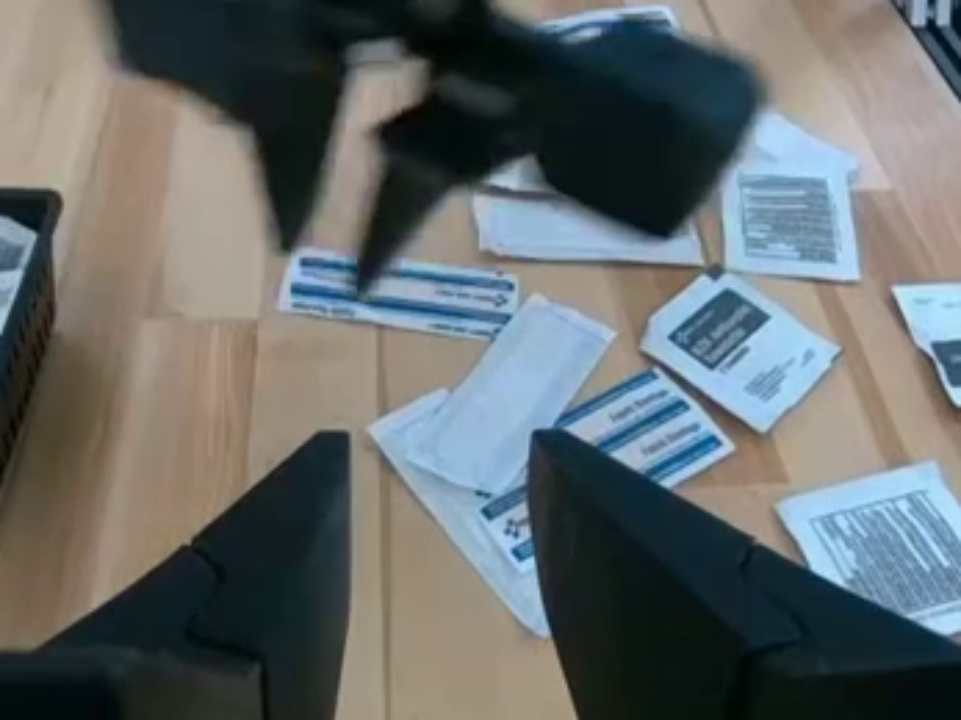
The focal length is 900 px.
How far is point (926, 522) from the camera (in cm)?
28.0
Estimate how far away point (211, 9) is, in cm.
16.8
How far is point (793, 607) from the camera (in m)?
0.064
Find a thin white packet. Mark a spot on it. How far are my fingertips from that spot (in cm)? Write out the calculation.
Where the fingertips would meet: at (446, 478), depth ~ 11.0 cm
Thin white packet: at (724, 336), depth ~ 32.6 cm
Forward = object depth - fingertip depth = 32.6 - 11.0 = 21.6 cm
Right of the fingertips ~ 12.1 cm
Down from the fingertips ~ -1.4 cm
Distance = sqrt(forward**2 + right**2 + down**2) = sqrt(21.6**2 + 12.1**2 + (-1.4)**2) = 24.8 cm
